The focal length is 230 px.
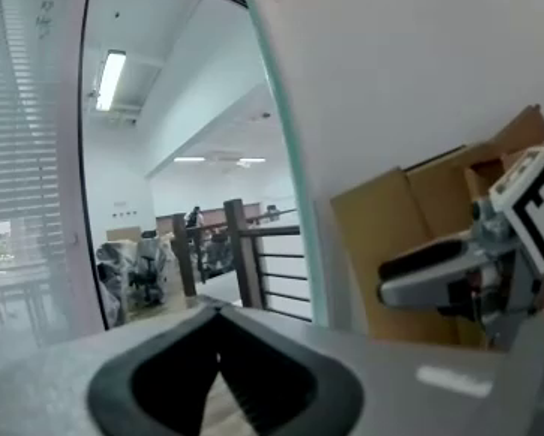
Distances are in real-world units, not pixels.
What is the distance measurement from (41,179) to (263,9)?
4.507 feet

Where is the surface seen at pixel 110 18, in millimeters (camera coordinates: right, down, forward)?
(-1595, -2201, 1466)

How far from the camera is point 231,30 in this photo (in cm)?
171.9

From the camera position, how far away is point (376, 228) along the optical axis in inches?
32.11

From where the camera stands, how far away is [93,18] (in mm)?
1348

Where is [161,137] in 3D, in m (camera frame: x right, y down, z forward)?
(-1.548, -1.175, 2.824)

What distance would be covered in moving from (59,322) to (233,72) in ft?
7.127

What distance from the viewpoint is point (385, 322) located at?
2.572ft

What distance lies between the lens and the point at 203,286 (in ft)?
10.994

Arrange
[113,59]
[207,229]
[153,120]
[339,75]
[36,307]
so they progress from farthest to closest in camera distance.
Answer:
[207,229] > [153,120] > [113,59] > [339,75] > [36,307]

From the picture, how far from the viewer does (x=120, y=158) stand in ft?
10.676

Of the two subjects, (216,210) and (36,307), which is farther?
(216,210)

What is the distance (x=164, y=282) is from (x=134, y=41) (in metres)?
3.333

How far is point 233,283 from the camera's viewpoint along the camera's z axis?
338.7 centimetres

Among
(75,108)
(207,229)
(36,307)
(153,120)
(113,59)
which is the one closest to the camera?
(36,307)

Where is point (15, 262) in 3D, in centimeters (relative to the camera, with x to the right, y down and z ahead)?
(-48.6, 10.8, 25.8)

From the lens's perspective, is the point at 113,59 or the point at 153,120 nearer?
the point at 113,59

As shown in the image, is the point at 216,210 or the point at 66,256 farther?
the point at 216,210

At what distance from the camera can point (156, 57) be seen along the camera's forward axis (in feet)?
7.772

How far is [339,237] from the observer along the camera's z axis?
1.022 meters

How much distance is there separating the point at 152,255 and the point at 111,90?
226.4 cm

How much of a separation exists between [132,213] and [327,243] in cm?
348.4

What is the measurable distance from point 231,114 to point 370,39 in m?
1.475
